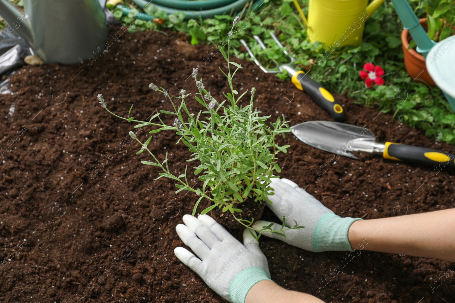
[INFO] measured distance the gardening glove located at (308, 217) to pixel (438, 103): 41.1 cm
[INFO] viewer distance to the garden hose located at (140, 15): 108.8 cm
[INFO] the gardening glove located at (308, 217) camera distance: 78.6 cm
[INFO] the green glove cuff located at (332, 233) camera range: 75.5 cm
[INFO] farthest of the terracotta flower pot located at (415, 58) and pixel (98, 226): The terracotta flower pot located at (415, 58)
